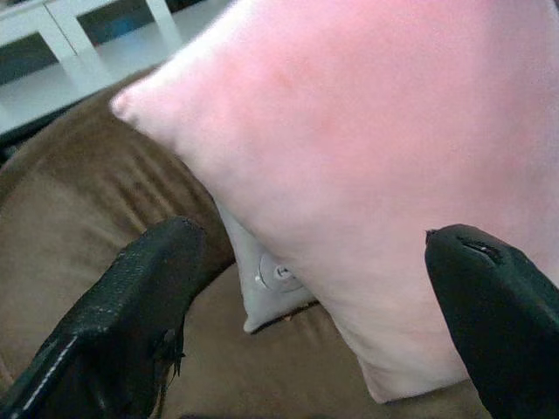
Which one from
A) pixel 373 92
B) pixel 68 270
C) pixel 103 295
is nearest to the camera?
pixel 103 295

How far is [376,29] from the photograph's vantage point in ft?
0.66

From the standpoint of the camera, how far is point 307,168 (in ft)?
0.78

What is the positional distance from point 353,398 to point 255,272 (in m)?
0.21

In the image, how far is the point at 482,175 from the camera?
0.24 m

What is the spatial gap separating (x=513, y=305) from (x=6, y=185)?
2.197 ft

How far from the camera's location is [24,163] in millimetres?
565

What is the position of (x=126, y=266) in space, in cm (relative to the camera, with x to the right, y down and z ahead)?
(-3.1, 1.1, 7.0)

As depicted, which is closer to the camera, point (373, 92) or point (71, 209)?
point (373, 92)

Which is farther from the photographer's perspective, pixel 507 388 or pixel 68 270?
pixel 68 270

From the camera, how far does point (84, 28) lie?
46.35 inches

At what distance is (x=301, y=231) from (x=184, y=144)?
0.11 m

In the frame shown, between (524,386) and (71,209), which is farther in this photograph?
(71,209)

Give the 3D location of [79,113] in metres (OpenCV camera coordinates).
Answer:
(-0.359, -0.166, 0.619)

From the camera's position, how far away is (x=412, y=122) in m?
0.22

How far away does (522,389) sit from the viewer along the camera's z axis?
0.07 metres

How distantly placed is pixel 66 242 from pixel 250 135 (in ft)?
1.41

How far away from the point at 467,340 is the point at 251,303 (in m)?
0.49

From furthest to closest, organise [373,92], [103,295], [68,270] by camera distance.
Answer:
[68,270], [373,92], [103,295]

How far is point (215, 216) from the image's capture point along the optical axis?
0.68 m

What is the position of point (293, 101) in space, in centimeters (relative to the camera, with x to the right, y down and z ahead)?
(0.5, -6.7, 22.1)

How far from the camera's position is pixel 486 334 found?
0.244ft

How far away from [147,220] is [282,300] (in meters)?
0.27
